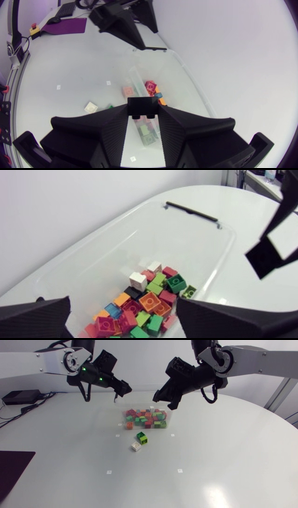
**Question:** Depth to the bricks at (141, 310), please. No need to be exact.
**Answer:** About 332 millimetres.

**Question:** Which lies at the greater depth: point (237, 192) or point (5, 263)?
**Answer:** I think point (237, 192).

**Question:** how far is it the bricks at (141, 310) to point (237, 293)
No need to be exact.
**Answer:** Approximately 236 millimetres.

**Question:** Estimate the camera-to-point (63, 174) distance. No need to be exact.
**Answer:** It's roughly 417 millimetres from the lens.

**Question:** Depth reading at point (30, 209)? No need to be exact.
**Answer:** It's roughly 382 millimetres from the lens.

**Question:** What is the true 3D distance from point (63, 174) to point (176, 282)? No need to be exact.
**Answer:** roughly 416 millimetres

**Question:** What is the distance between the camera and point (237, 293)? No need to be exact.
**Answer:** 377 millimetres, roughly.

